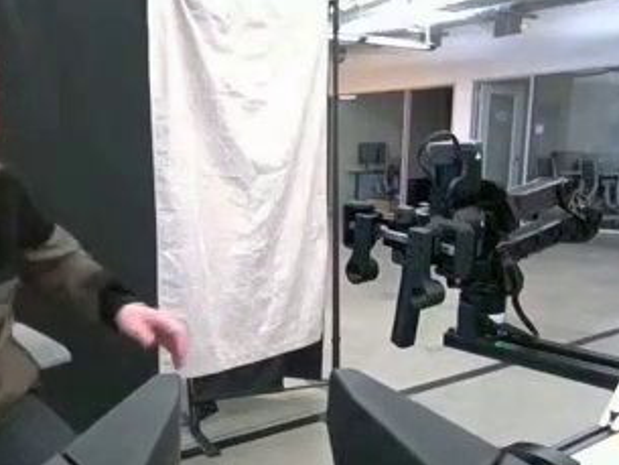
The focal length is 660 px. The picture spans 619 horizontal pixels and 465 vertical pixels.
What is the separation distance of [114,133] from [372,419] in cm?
201.3

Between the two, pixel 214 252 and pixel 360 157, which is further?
pixel 360 157

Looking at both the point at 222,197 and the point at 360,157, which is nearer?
the point at 222,197

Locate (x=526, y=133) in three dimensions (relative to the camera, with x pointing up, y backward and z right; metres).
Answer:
(0.739, -5.394, 1.601)

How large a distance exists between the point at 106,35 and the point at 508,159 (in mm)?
4035

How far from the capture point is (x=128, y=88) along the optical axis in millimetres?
2035

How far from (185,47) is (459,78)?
3.492 metres

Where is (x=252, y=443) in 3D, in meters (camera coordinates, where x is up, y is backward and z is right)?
(-0.800, -2.436, -0.216)

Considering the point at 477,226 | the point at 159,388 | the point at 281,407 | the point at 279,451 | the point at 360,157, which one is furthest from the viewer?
the point at 360,157

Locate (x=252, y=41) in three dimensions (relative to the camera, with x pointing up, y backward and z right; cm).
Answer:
(70.9, -250.1, -22.2)

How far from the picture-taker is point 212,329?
237.9 centimetres

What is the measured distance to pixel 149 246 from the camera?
6.842ft

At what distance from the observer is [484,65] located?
5.356 meters

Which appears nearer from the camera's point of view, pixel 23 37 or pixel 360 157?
pixel 23 37

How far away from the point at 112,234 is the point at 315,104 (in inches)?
45.50

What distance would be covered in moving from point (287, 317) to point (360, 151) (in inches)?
110.44

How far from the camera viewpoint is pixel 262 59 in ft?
8.360

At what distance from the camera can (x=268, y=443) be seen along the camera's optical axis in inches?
96.28

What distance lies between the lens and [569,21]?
5321mm

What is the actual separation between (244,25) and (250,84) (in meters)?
0.211

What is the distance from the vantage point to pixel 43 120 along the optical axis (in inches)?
69.09

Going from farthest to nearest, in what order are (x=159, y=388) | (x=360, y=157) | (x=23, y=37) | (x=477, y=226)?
(x=360, y=157) > (x=23, y=37) > (x=477, y=226) > (x=159, y=388)

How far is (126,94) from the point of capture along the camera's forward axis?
6.646ft
